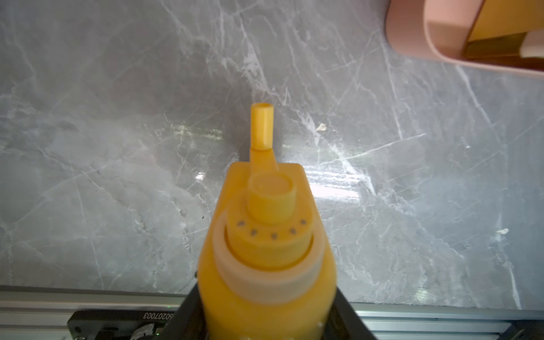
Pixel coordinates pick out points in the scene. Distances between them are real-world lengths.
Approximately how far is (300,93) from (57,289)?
0.31m

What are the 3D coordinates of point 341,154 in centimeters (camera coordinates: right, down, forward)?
(6.5, -1.0, 16.3)

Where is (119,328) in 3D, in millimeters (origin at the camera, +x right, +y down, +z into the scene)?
(-168, 173, 218)

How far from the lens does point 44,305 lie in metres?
0.21

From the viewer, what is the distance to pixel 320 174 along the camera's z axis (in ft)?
0.56

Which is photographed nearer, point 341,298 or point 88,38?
point 341,298

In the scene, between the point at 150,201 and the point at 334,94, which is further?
the point at 150,201

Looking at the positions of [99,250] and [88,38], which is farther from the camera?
[99,250]

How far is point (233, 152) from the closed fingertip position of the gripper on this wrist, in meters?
0.09

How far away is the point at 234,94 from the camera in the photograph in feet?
0.46

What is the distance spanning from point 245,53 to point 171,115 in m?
0.07

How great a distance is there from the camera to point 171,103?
139 mm

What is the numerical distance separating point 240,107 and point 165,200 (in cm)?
10.1

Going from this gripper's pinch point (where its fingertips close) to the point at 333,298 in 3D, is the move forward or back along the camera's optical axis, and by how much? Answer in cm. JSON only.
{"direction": "back", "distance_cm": 3.8}

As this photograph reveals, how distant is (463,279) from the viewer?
0.784 ft

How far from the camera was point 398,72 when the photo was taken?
0.14 meters

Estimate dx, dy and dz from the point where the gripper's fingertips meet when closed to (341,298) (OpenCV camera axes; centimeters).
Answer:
(2.5, -0.9, -3.1)

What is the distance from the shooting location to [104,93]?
0.438 feet

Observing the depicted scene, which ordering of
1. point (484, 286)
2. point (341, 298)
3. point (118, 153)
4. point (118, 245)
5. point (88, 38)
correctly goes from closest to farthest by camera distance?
point (341, 298)
point (88, 38)
point (118, 153)
point (118, 245)
point (484, 286)

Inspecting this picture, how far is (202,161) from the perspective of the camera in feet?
0.52

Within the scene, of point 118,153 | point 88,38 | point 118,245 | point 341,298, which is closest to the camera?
point 341,298

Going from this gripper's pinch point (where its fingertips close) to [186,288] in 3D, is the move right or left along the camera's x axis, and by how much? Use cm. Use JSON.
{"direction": "left", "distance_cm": 3.5}

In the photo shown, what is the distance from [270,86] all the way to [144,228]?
164 mm

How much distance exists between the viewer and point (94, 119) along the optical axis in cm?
13.9

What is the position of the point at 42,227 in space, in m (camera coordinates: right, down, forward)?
(-0.201, 0.051, 0.171)

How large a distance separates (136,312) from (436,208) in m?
0.34
